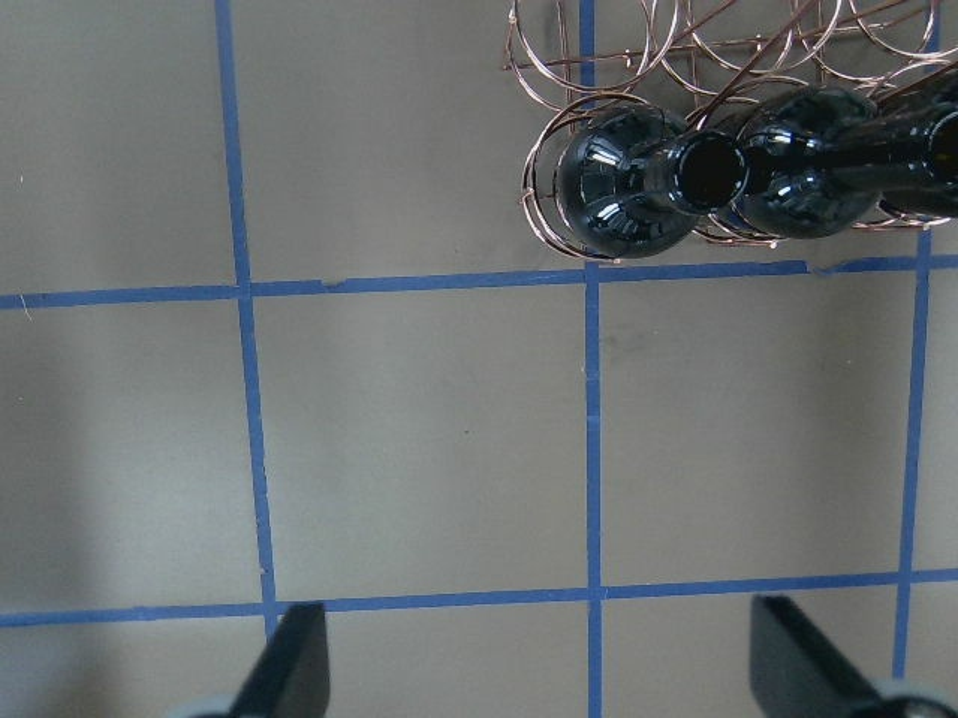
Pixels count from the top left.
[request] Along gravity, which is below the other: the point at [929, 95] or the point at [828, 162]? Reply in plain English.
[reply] The point at [929, 95] is lower.
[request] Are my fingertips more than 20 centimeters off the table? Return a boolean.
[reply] true
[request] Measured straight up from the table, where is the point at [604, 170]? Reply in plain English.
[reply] Its height is 17.1 centimeters.
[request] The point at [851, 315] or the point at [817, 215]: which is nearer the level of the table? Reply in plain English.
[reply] It's the point at [851, 315].
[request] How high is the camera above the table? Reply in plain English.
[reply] It's 48.7 centimeters up.
